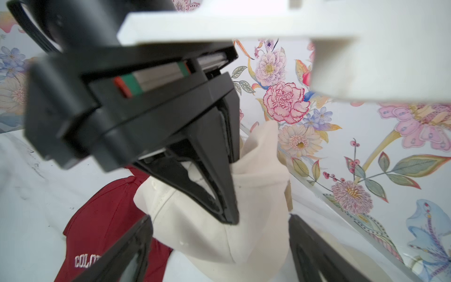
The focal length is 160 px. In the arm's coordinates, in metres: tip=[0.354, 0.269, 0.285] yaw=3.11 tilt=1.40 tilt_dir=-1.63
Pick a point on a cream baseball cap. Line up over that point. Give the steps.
Cream baseball cap: pixel (219, 239)
Spot straight below the gripper: (221, 225)
Error right in the image ~ 0.003 m
Error up in the image ~ 0.003 m
Image right, in the arm's axes = (cos(yaw), sin(yaw)) = (cos(3.11), sin(3.11)) = (-1.000, 0.032)
Image up, in the arm's axes = (-sin(yaw), cos(yaw)) = (-0.032, -1.000)
Move = error right * image right + error up * image up = 0.003 * (-1.000, 0.032) + 0.003 * (-0.032, -1.000) = (-0.003, -0.003) m
Goal = tip + move = (0.354, 0.269) + (-0.003, -0.003) = (0.351, 0.266) m
Length of the move = sqrt((-0.003)**2 + (-0.003)**2) = 0.004 m
Already lined up (within 0.02 m)? 0.004 < 0.02, so yes
